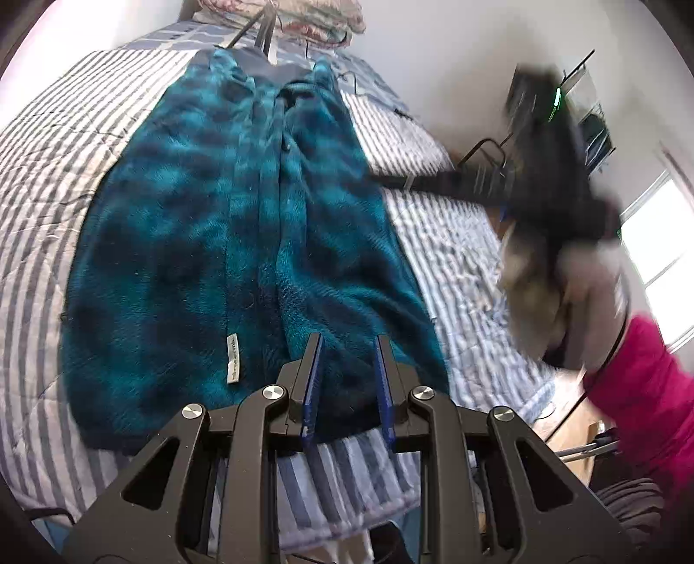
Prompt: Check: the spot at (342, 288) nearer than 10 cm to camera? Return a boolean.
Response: False

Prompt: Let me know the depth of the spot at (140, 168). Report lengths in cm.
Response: Approximately 15.9 cm

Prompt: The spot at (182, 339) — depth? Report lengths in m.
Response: Approximately 0.134 m

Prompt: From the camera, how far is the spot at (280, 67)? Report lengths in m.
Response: Approximately 0.415 m

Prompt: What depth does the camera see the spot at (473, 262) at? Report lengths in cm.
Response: Approximately 41.0 cm

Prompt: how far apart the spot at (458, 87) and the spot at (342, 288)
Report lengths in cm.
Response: Approximately 216.1 cm

